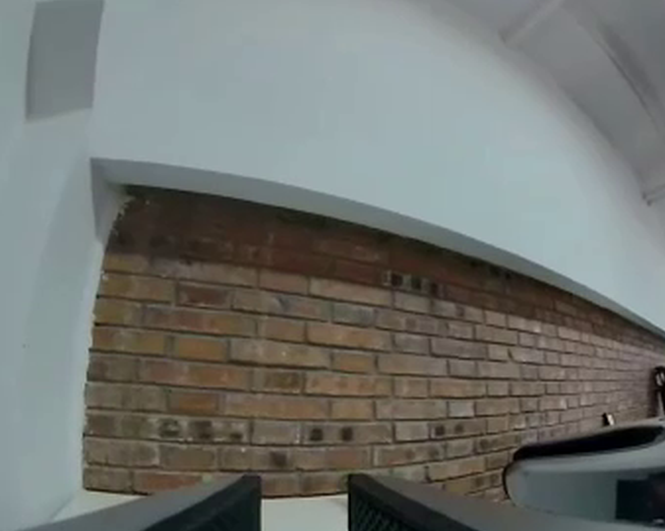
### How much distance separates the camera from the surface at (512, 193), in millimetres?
about 932 millimetres

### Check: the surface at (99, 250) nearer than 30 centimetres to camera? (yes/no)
no

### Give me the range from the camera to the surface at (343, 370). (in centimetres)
about 66.6 centimetres

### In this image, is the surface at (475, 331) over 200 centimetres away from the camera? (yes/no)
no

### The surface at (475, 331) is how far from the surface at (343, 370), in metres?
about 0.479 metres

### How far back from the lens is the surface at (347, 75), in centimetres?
about 79.3 centimetres

